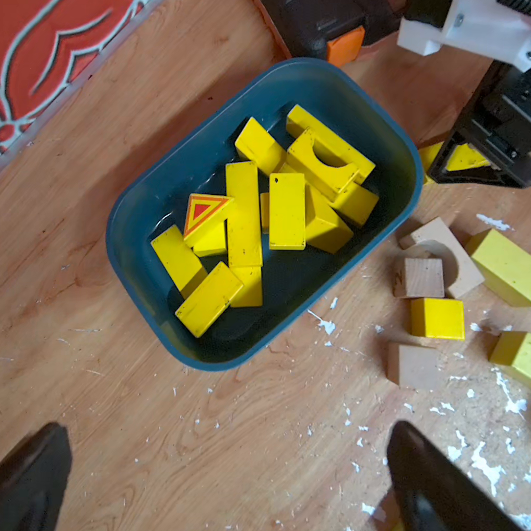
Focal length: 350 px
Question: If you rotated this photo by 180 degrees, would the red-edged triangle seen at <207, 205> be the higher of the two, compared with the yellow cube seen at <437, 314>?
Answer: no

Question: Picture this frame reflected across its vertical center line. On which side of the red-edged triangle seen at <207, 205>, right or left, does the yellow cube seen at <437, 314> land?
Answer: left

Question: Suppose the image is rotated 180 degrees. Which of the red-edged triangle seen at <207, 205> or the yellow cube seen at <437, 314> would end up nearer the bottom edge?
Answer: the red-edged triangle

